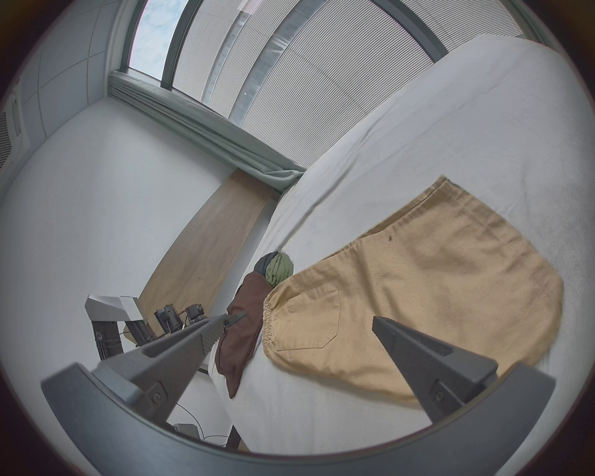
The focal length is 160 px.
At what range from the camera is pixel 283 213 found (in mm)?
998

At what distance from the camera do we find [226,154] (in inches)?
45.48

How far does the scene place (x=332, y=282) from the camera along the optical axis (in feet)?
0.96

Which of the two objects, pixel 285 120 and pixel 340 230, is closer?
pixel 340 230

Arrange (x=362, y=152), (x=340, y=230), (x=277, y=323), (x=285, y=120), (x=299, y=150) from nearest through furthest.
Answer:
1. (x=277, y=323)
2. (x=340, y=230)
3. (x=362, y=152)
4. (x=285, y=120)
5. (x=299, y=150)

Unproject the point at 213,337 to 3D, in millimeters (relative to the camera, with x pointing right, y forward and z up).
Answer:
(-48, 78, -57)

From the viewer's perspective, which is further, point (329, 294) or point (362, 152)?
point (362, 152)

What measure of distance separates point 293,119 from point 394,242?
1158 mm

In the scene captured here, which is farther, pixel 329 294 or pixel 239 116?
pixel 239 116

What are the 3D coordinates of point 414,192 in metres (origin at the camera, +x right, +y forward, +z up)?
(0.219, 0.251, 0.085)

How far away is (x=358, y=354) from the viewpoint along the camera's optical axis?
0.544 feet

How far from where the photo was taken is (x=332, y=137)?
3.382 feet

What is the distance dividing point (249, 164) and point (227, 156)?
19.7 cm

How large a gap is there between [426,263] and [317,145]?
1.19m

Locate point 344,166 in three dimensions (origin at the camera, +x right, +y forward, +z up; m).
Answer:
(0.193, 0.608, 0.295)

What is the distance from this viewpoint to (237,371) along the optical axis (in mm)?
373

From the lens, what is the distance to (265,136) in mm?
1123

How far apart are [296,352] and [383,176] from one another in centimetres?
42.5

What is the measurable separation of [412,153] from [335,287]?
35.5cm

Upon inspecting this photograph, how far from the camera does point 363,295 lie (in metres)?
0.23

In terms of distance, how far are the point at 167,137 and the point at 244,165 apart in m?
0.82

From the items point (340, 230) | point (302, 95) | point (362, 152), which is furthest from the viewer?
point (302, 95)

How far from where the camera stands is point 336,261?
30.6 cm
